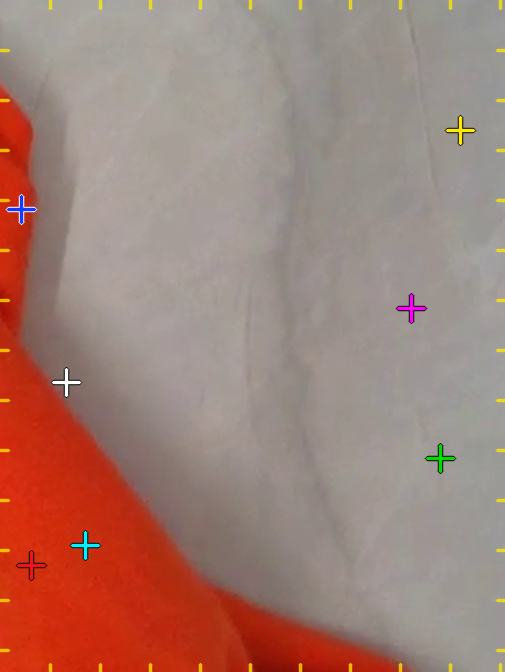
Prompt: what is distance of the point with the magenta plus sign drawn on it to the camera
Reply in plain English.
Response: 10.2 inches.

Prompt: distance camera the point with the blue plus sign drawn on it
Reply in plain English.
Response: Looks like 8.8 inches.

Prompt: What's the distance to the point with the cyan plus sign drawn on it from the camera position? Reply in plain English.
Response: I'd estimate 8.2 inches.

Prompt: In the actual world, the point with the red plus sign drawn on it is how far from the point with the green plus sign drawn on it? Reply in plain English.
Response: Close to 5.1 inches.

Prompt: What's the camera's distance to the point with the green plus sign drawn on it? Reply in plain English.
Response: Approximately 10.4 inches.

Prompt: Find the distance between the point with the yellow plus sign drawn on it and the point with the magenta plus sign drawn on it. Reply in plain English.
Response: It's about 2.4 inches.

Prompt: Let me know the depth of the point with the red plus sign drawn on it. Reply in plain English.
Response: I'd estimate 8.1 inches.

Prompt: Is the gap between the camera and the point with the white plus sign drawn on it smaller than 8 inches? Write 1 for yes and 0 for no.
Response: 0

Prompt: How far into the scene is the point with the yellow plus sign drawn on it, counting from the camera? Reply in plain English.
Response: It's 10.3 inches away.

